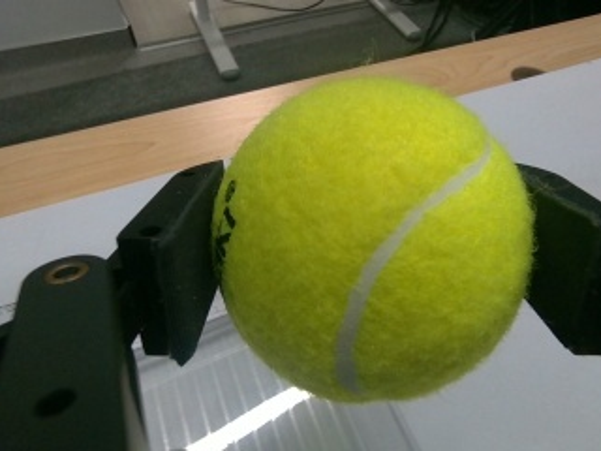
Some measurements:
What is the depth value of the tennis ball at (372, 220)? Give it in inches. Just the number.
2.2
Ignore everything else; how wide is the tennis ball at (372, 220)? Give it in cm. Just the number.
5.5
